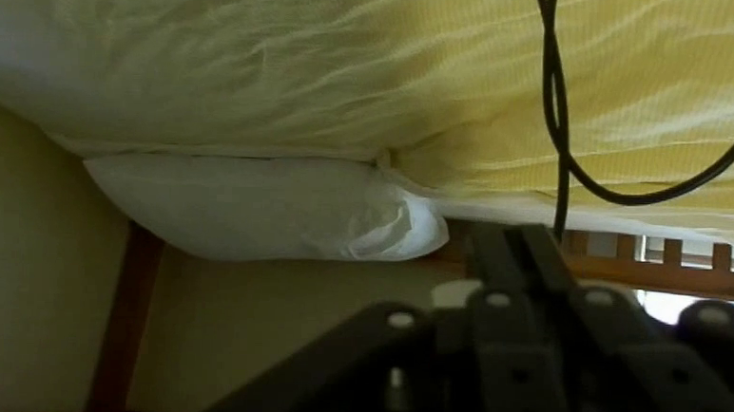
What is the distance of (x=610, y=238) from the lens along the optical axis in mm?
1400

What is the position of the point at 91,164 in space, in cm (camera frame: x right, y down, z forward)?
(-53.1, -8.1, 136.6)

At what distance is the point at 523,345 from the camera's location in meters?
0.109

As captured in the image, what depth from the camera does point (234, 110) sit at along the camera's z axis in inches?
42.83

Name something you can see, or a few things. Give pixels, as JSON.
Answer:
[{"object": "black cable", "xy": [631, 200]}]

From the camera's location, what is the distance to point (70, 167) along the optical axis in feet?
4.748

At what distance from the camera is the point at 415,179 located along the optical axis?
1126mm

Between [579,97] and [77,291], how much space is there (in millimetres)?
1164

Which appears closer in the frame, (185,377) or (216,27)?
(216,27)

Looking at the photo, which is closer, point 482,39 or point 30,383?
point 482,39

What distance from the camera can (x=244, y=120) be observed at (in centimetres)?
111.7

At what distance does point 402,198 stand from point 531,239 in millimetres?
1038

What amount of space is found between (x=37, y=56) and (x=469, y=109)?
24.43 inches

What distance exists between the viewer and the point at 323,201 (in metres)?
1.239

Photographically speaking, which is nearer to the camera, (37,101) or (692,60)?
(692,60)

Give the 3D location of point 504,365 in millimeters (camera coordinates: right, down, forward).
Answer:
(20, 23, 101)

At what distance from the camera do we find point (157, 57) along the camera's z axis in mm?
945

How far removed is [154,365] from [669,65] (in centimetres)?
133.5
